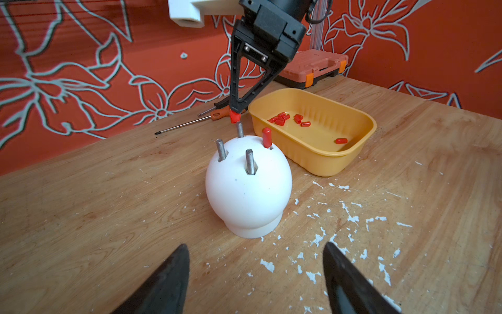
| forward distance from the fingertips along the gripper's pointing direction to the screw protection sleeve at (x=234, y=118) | 163 millimeters |
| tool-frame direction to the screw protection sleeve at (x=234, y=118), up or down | Up |
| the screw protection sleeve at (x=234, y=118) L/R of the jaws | Left |
